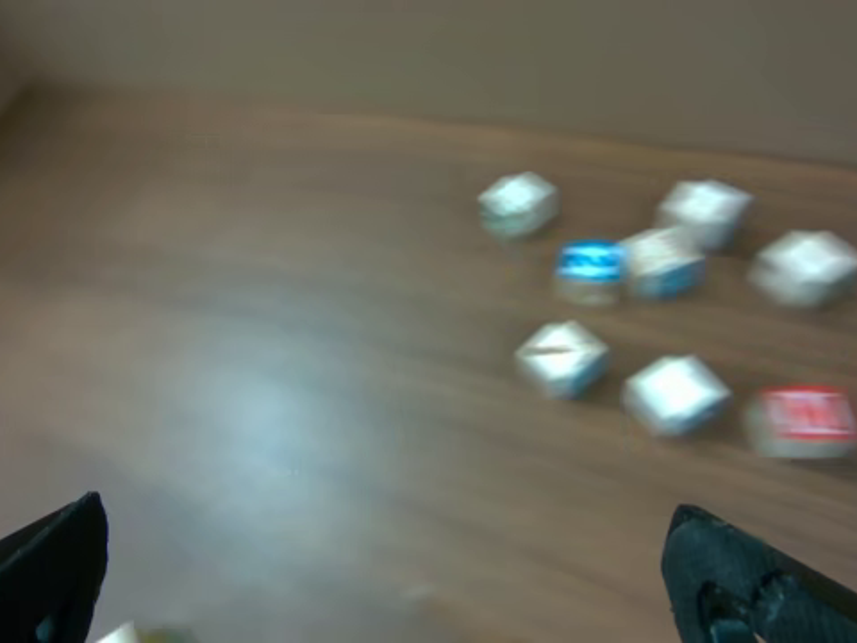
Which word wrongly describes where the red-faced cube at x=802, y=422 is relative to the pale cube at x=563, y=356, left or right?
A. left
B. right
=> A. left
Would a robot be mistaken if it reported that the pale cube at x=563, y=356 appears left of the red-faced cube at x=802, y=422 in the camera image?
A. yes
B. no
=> B. no
